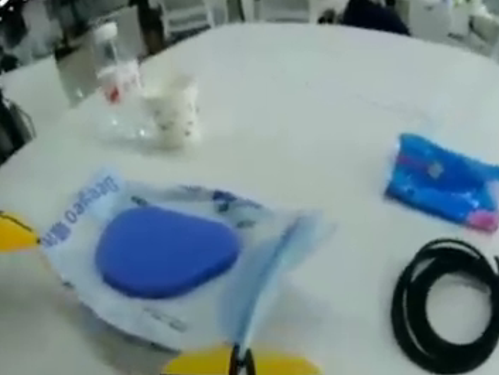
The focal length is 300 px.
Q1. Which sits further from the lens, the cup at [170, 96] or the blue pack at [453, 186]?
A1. the cup

